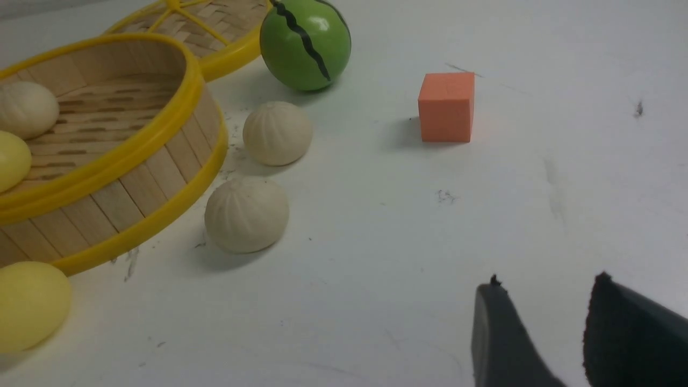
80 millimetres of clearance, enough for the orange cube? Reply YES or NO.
YES
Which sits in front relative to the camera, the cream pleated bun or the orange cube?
the orange cube
